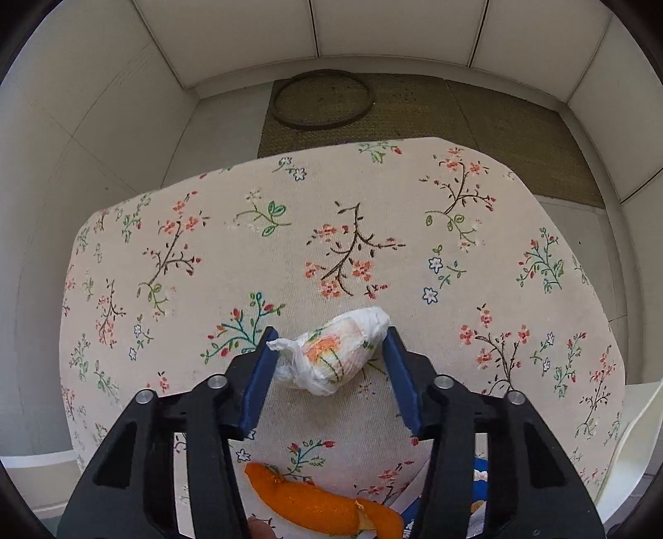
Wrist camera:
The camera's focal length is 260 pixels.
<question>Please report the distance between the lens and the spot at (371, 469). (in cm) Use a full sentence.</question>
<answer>The depth of the spot at (371, 469) is 11 cm.</answer>
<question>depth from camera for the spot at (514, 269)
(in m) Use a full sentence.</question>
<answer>The range from the camera to the spot at (514, 269) is 0.13 m.</answer>
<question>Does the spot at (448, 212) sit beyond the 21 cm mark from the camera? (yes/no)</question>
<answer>no</answer>
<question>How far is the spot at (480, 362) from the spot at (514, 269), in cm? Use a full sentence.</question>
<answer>The spot at (514, 269) lies at a distance from the spot at (480, 362) of about 6 cm.</answer>
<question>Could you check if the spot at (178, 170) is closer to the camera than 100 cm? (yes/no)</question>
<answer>yes</answer>
